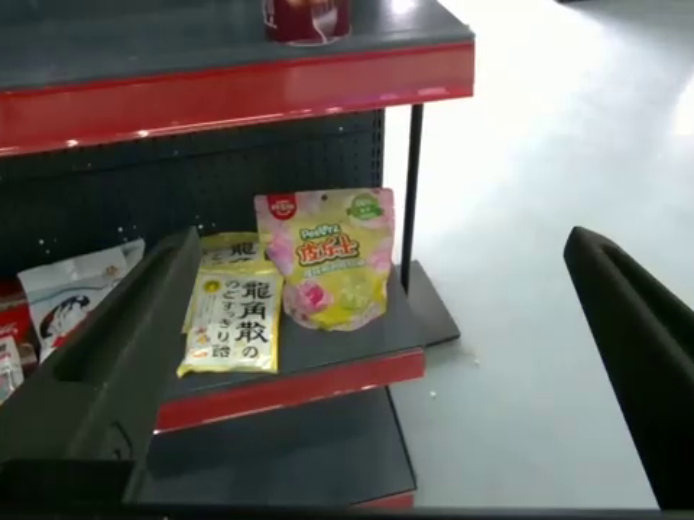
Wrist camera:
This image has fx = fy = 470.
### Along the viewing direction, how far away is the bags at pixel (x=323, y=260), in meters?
The depth is 0.630 m.

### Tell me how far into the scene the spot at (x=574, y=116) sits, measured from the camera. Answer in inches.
Somewhere near 81.7 in.

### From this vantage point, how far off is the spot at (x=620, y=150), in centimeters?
I'd estimate 192.1 cm.

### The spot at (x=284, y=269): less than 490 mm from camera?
No

